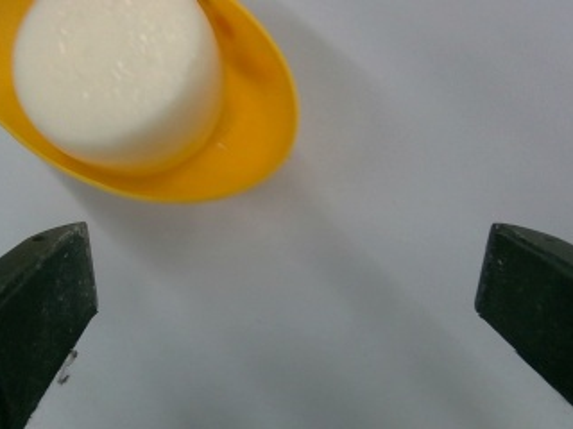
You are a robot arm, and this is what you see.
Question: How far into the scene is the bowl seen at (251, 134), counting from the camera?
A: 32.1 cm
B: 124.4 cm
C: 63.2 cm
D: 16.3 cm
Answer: D: 16.3 cm

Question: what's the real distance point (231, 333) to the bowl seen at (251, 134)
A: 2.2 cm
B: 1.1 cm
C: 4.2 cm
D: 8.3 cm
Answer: D: 8.3 cm

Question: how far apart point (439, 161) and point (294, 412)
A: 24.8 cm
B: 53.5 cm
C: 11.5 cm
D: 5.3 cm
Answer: C: 11.5 cm

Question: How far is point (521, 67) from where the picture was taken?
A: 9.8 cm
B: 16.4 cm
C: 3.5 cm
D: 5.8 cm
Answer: B: 16.4 cm

